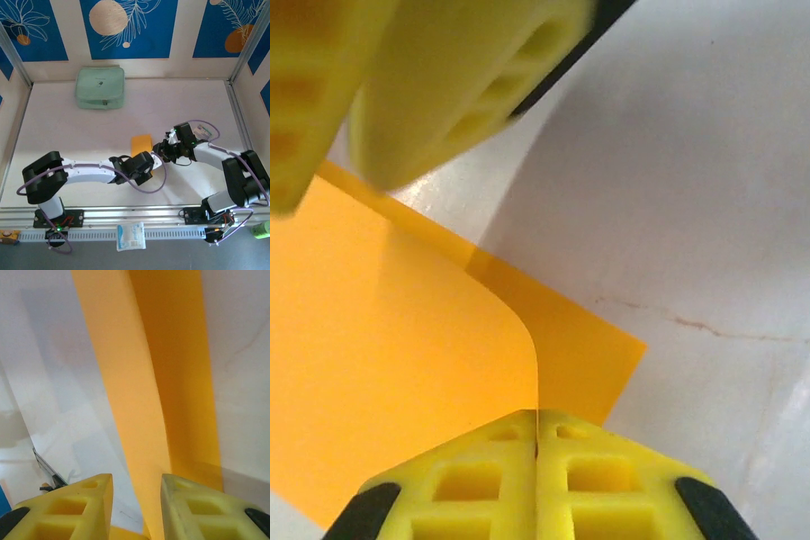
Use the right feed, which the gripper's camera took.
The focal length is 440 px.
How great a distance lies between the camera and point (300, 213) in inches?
5.93

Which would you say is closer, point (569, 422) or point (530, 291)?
point (569, 422)

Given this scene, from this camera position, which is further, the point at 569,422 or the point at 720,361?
the point at 720,361

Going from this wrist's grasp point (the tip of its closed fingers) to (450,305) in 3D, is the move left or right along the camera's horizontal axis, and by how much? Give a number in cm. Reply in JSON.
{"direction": "left", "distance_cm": 2.8}

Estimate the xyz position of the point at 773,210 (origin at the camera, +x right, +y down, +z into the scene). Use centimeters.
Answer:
(6.9, -1.8, 13.2)

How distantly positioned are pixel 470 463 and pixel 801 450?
99 millimetres

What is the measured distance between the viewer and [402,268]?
0.143 m

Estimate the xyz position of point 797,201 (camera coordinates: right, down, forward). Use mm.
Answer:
(76, -20, 131)

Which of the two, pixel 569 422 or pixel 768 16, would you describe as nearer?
pixel 569 422

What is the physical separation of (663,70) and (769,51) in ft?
0.107

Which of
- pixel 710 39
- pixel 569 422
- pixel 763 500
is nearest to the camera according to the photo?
pixel 569 422

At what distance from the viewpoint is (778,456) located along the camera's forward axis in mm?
123

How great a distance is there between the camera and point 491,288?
0.459 feet

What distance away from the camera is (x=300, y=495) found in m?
0.139

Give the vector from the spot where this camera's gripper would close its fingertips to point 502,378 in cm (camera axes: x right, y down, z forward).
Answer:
(-1.1, -0.2, 4.1)

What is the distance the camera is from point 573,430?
81 mm

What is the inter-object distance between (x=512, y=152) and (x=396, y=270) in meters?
0.054

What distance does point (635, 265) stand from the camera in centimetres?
13.5

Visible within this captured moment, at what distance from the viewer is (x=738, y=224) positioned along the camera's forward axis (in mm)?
133

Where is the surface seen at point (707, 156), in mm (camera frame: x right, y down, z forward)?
(51, -35, 137)

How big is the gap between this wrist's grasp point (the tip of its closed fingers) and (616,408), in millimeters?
44

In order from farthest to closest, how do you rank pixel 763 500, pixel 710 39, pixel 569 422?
pixel 710 39
pixel 763 500
pixel 569 422

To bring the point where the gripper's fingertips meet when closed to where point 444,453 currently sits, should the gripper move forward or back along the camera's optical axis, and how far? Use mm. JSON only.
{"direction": "back", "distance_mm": 21}

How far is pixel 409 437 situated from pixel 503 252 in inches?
2.53

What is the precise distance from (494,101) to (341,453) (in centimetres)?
11.9

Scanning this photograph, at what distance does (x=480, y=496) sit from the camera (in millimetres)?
73

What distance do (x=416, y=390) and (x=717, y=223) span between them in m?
0.105
